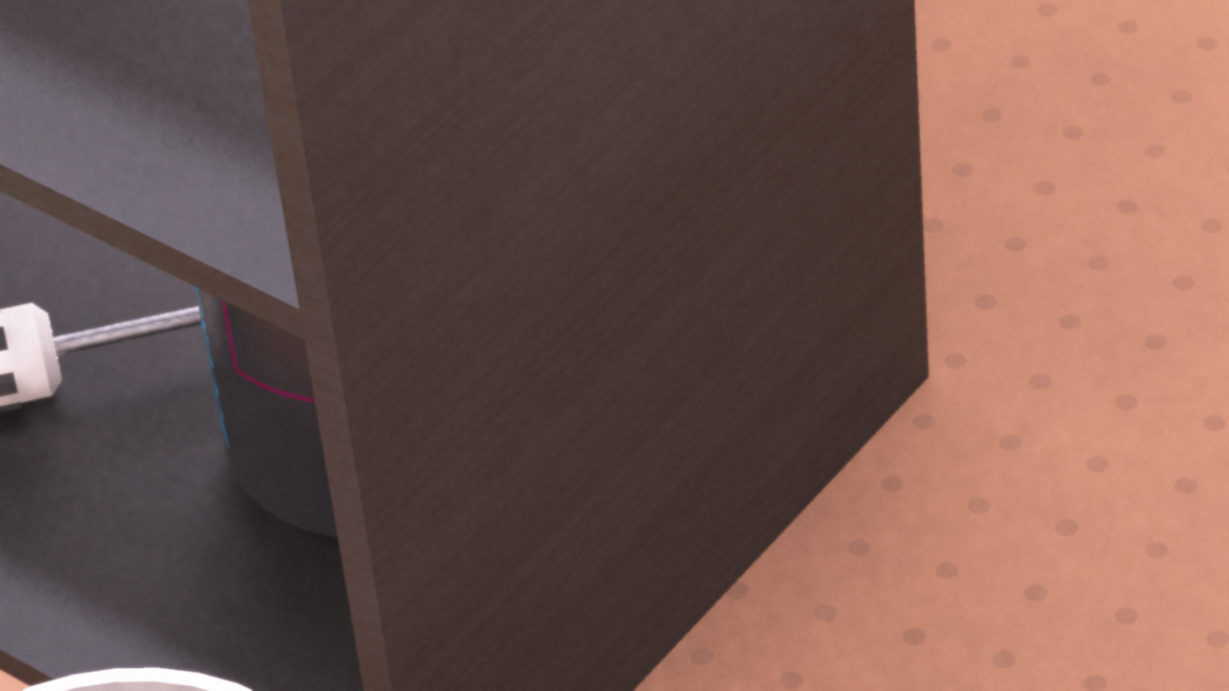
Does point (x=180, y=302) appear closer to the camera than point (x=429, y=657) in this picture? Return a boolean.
False
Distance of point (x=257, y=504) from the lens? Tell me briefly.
The camera is separated from point (x=257, y=504) by 1011mm.
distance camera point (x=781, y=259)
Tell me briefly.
Point (x=781, y=259) has a depth from the camera of 954mm.
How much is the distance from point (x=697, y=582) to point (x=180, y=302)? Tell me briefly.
As the crow flies, point (x=697, y=582) to point (x=180, y=302) is 153mm.
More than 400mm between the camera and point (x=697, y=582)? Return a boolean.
True
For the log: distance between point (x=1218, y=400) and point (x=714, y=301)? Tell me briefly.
Measured point to point, point (x=1218, y=400) and point (x=714, y=301) are 143mm apart.
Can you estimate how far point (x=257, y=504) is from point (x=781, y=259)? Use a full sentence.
The segment joining point (x=781, y=259) and point (x=257, y=504) has a length of 136mm.
